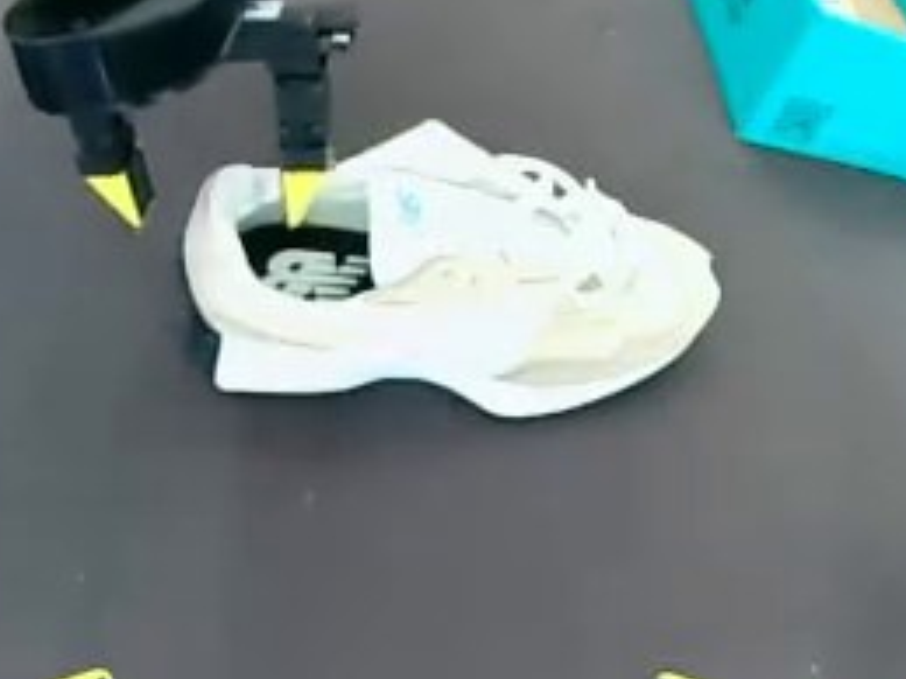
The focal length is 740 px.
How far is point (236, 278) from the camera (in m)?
0.327
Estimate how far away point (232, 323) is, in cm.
34.1
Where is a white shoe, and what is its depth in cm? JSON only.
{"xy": [480, 274], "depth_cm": 33.5}
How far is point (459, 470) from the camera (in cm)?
38.9
